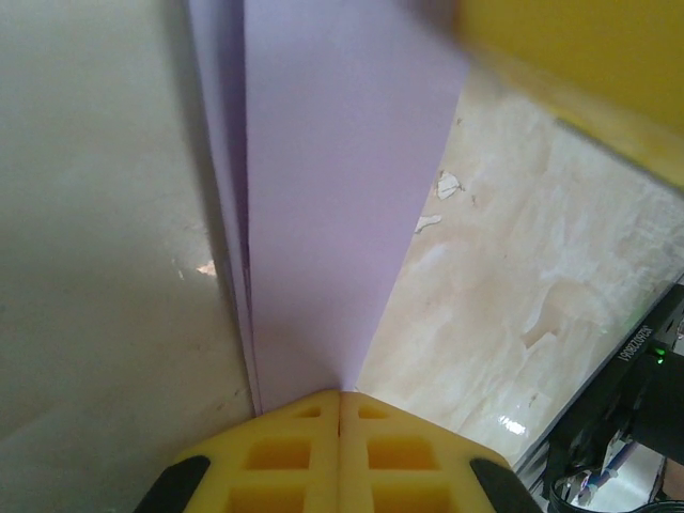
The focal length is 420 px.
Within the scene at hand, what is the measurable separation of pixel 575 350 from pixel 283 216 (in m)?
0.185

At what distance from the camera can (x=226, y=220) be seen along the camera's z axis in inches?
2.57

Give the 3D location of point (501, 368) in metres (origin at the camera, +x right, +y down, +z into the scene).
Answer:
(0.060, 0.039, 0.150)

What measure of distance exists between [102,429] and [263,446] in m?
0.025

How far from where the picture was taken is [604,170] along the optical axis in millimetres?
159

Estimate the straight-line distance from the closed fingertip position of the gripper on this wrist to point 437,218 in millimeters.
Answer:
50

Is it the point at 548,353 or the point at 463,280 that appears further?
the point at 548,353

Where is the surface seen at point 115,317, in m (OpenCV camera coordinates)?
(-0.031, 0.008, 0.059)

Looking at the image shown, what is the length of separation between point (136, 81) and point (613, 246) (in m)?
0.208

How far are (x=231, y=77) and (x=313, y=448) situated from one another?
0.190 feet

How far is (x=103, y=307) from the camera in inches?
2.25

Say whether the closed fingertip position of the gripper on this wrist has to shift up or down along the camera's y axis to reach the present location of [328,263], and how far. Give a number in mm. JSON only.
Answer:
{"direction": "up", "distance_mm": 34}

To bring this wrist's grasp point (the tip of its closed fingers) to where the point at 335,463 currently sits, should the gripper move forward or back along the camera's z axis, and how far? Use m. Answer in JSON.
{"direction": "back", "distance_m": 0.031}

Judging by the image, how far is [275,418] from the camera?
0.077m

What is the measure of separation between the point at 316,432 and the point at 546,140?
0.106 m

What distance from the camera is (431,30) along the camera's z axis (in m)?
0.079

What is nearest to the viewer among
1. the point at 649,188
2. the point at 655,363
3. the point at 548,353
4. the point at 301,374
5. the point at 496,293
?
the point at 301,374

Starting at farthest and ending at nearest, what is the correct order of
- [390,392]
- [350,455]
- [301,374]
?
[390,392], [301,374], [350,455]

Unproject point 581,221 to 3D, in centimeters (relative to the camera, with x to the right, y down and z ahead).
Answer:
(9.4, -1.5, 15.9)

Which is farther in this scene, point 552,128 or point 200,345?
point 552,128

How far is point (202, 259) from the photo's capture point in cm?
6.5

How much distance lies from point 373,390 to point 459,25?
0.262ft

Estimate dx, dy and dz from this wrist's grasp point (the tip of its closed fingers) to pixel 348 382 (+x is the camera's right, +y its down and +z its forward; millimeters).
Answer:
(2, -7, 2)

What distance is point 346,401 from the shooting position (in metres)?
0.084

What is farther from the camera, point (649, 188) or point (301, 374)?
point (649, 188)

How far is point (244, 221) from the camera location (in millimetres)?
68

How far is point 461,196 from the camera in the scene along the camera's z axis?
4.08 inches
